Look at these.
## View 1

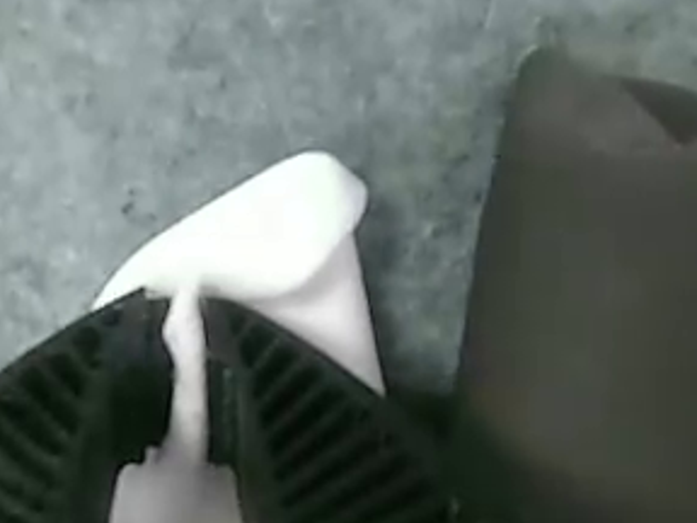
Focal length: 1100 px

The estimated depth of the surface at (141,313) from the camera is 4.6in.
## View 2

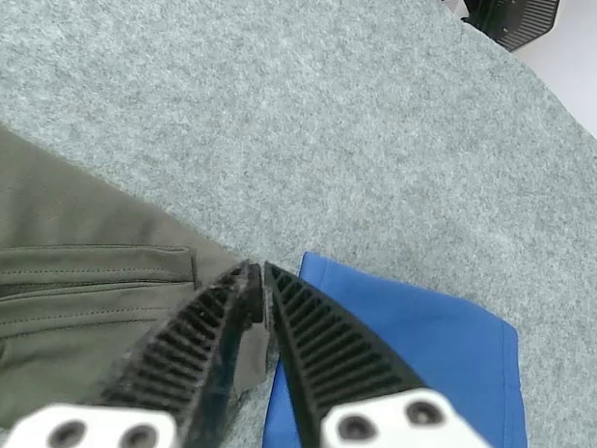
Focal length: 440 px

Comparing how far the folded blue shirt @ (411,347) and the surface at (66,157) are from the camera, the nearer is the surface at (66,157).
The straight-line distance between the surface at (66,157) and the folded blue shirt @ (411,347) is 9.0in.
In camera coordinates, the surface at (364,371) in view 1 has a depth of 4.9in.
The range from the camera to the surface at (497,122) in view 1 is 4.8in.
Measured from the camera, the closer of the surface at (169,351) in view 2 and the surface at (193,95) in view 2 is the surface at (169,351) in view 2.
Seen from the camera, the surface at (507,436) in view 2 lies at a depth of 11.0in.
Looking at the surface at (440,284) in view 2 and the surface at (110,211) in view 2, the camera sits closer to the surface at (110,211) in view 2.
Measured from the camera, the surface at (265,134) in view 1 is 4.8in away.
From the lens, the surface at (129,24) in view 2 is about 10.1in away.
